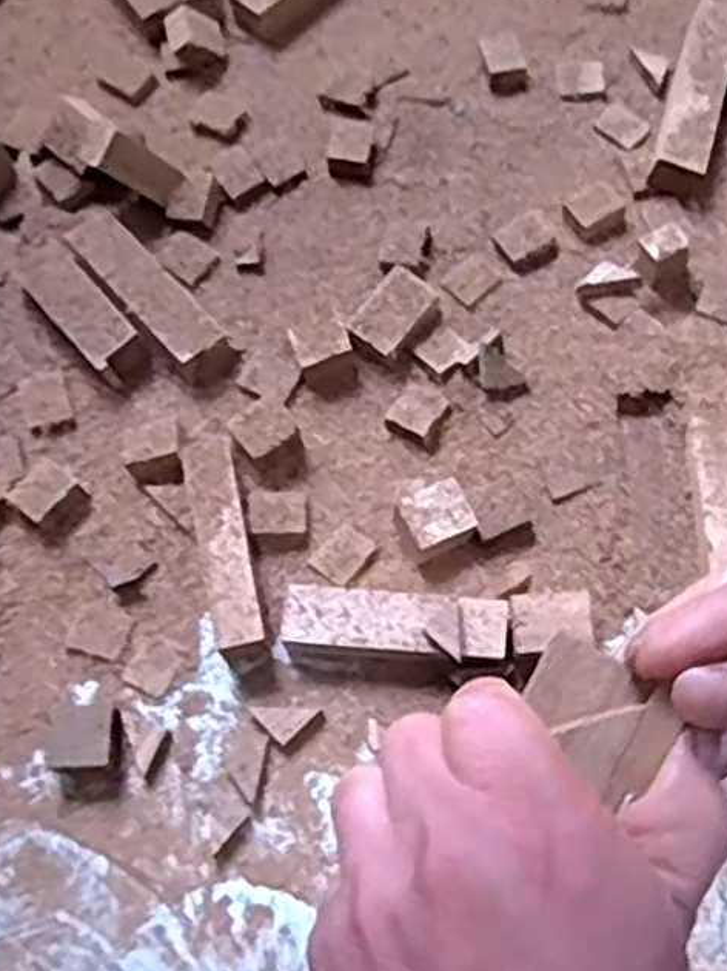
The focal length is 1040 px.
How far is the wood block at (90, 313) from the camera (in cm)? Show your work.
Edge pixels: (27, 249), (137, 377)
True size ≈ 11.1 cm
Size in the image = √((137 - 27)² + (377 - 249)²) = 169 px
Depth = focal length · true size / size in the image = 1040 · 11.1 / 169 = 68.3 cm
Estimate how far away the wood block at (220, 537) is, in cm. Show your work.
Edge pixels: (199, 427), (248, 674)
True size ≈ 15.3 cm
Size in the image = √((248 - 199)² + (674 - 427)²) = 252 px
Depth = focal length · true size / size in the image = 1040 · 15.3 / 252 = 63.1 cm
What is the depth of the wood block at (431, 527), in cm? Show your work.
Edge pixels: (414, 481), (450, 553)
True size ≈ 5.0 cm
Size in the image = √((450 - 414)² + (553 - 481)²) = 80 px
Depth = focal length · true size / size in the image = 1040 · 5.0 / 80 = 65.0 cm
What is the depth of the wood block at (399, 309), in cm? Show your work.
Edge pixels: (426, 283), (368, 351)
True size ≈ 5.9 cm
Size in the image = √((426 - 368)² + (351 - 283)²) = 89 px
Depth = focal length · true size / size in the image = 1040 · 5.9 / 89 = 68.9 cm
